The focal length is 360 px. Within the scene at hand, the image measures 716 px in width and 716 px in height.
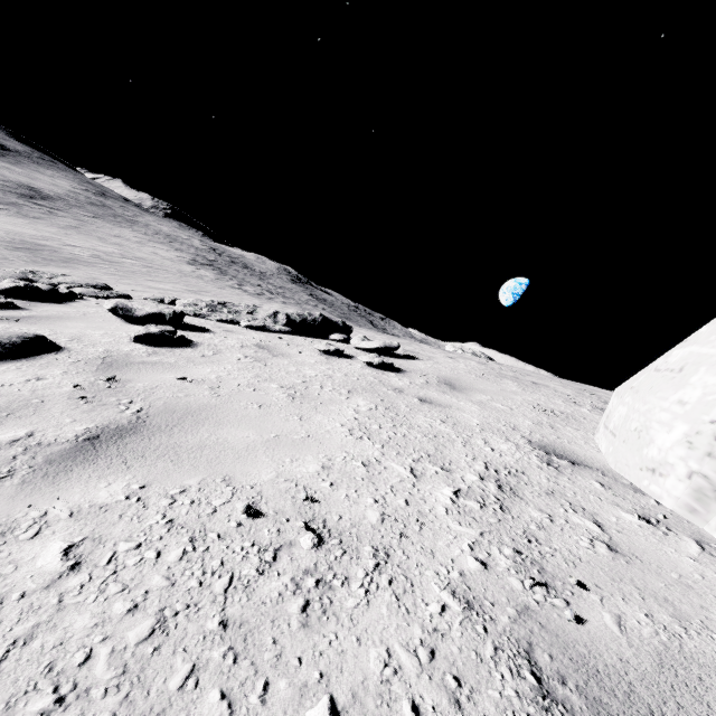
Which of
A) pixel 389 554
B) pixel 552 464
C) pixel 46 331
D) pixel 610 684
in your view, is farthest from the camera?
pixel 46 331

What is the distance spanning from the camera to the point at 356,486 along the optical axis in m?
1.99

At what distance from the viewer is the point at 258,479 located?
6.27 ft

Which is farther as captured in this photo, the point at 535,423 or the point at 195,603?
the point at 535,423

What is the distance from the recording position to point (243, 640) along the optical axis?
1.06 metres

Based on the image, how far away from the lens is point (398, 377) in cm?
504

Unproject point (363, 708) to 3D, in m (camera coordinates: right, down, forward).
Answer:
(0.01, 0.91, 0.93)

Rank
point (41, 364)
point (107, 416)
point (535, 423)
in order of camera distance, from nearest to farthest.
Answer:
1. point (107, 416)
2. point (41, 364)
3. point (535, 423)

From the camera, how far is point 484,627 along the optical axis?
123 cm

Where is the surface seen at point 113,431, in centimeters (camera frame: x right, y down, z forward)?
(-150, 45, 219)

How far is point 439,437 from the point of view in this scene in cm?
288

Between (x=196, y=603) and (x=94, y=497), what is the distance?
0.79m

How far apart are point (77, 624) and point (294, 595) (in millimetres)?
628

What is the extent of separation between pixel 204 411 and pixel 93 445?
2.56 ft

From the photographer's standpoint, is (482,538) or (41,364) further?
(41,364)

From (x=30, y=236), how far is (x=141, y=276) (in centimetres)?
968

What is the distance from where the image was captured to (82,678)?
91 centimetres

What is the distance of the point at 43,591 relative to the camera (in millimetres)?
1119

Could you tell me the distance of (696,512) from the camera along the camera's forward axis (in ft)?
7.04

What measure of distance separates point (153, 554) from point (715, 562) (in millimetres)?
2594

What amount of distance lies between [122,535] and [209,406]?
147cm

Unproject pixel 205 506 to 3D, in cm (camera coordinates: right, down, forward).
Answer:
(-70, 68, 163)
